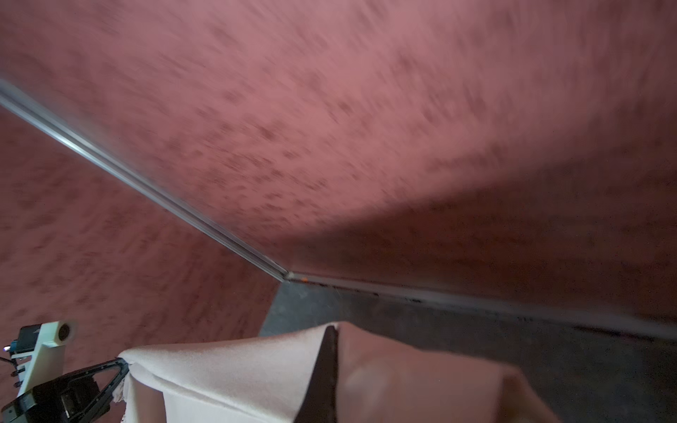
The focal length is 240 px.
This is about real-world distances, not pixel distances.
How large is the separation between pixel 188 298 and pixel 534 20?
2.829ft

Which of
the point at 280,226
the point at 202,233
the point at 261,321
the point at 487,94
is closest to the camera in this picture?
the point at 487,94

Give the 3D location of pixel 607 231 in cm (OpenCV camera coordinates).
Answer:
(25.4, 2.2, 22.0)

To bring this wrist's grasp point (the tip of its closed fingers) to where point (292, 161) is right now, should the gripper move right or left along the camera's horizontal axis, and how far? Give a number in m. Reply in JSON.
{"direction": "left", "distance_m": 0.053}

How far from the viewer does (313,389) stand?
0.065m

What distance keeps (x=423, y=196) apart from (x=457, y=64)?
0.454 feet

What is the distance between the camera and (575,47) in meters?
0.131

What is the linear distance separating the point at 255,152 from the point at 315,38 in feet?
0.584

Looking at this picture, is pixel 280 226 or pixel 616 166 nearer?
pixel 616 166

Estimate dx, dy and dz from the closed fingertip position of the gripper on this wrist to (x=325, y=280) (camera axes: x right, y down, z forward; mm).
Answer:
(-25, 161, 622)

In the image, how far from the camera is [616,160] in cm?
17.0

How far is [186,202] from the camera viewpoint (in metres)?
0.640

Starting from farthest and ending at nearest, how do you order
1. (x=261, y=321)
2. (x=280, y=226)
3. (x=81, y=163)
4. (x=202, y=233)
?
(x=261, y=321), (x=202, y=233), (x=81, y=163), (x=280, y=226)

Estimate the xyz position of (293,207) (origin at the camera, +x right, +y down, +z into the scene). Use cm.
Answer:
(-6.9, 0.3, 41.0)

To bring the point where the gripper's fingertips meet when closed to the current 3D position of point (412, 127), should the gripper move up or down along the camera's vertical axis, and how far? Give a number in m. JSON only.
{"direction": "up", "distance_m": 0.114}

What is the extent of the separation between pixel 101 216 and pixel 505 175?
82.3cm

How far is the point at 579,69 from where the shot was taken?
138mm

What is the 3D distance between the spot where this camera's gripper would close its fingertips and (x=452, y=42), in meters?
0.173

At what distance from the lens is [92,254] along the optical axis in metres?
0.569

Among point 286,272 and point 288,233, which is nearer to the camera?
point 288,233

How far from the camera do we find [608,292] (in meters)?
0.291

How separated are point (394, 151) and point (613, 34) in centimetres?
14.4

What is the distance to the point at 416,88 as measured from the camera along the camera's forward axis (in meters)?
0.178

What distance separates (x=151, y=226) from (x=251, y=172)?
19.22 inches

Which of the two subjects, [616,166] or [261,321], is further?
[261,321]

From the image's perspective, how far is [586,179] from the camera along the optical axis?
18.9cm

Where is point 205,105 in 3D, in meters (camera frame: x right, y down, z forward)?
(-0.151, -0.111, 0.280)
